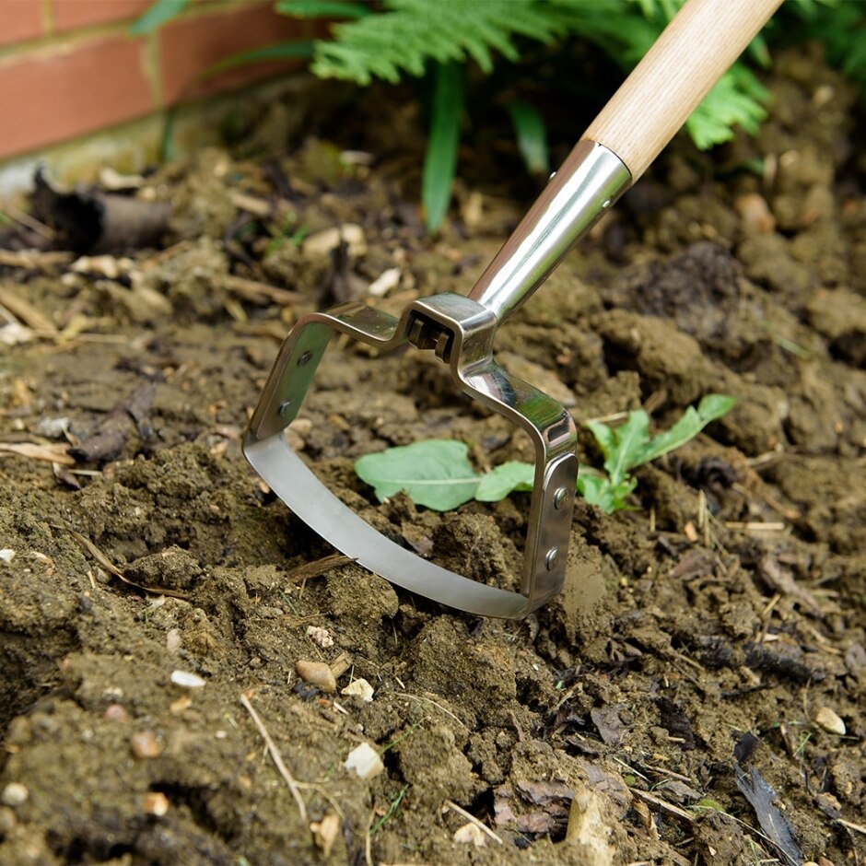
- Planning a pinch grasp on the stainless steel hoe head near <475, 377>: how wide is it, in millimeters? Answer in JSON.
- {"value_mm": 138}
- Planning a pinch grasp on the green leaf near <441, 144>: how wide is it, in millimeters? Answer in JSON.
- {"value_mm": 20}
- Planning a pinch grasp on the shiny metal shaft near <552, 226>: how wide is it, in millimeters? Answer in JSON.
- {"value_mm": 25}
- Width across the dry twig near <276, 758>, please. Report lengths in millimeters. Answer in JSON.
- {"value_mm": 3}
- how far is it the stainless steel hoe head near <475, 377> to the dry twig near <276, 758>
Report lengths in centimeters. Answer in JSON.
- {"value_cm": 18.0}
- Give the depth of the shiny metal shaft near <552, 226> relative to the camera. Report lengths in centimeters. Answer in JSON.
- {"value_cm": 66.6}
